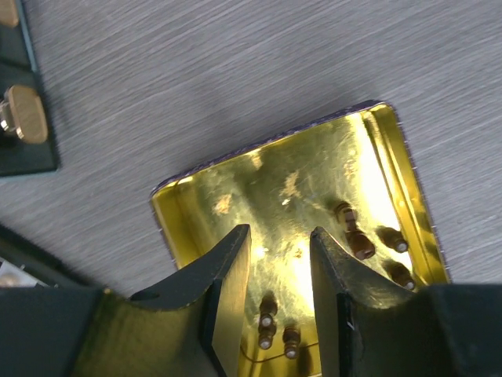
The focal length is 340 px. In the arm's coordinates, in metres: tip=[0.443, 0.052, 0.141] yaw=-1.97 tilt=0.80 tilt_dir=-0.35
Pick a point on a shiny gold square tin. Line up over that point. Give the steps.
Shiny gold square tin: at (273, 188)
Going straight down, the gripper lands at: (289, 203)
Error right in the image ≈ -0.013 m
Error up in the image ≈ 0.013 m
Image right, in the arm's axes = (cos(yaw), sin(yaw)) = (cos(-1.97), sin(-1.97)) = (-0.389, -0.921)
Image up, in the arm's axes = (-sin(yaw), cos(yaw)) = (0.921, -0.389)
Move = error right × image right + error up × image up = -0.013 × (-0.389, -0.921) + 0.013 × (0.921, -0.389) = (0.017, 0.007) m
New position = tip + move = (0.443, 0.052) + (0.017, 0.007) = (0.460, 0.059) m
Length of the move = √(0.017² + 0.007²) = 0.018 m
Lined up before moving (within 0.02 m)? 0.018 < 0.02, so yes
